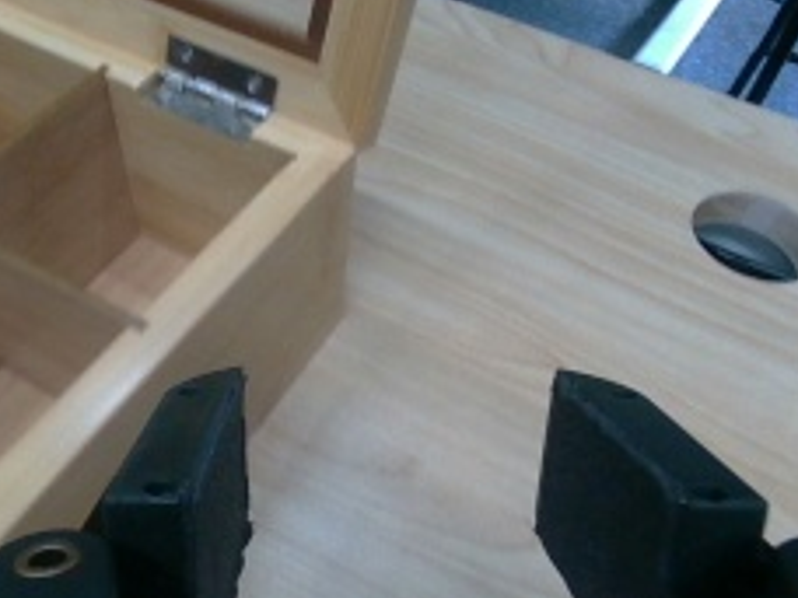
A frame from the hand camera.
If you measured straight from the hinge seen at (204, 89) to the lid seen at (323, 43) with a ruler, what would you get (inches)?
Answer: 1.6
I need the width of the hinge seen at (204, 89). Answer in inches.
Answer: 0.7
depth of the hinge seen at (204, 89)
Answer in inches.
Answer: 8.5
How far into the scene is the lid, counting from the camera (inches)?
Answer: 7.7
